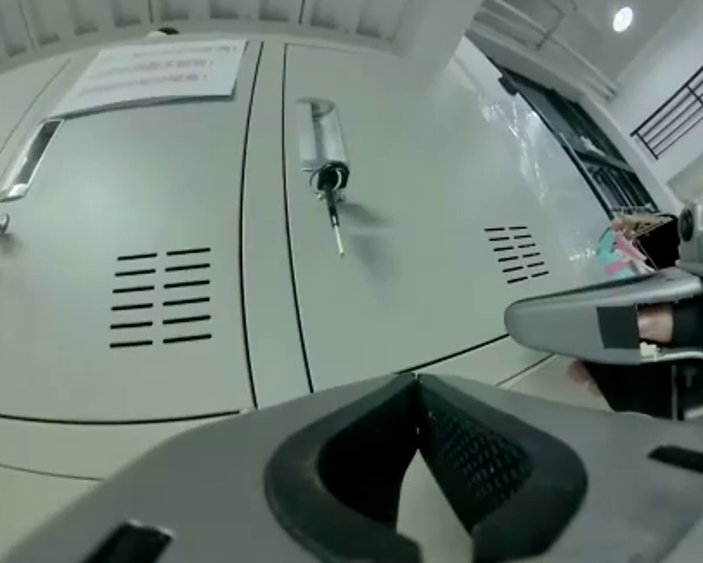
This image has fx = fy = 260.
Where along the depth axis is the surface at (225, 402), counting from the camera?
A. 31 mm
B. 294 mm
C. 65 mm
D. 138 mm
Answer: D. 138 mm
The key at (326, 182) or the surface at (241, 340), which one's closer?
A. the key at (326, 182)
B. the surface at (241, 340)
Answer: B. the surface at (241, 340)
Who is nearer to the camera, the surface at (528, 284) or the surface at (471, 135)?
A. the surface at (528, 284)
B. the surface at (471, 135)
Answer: A. the surface at (528, 284)
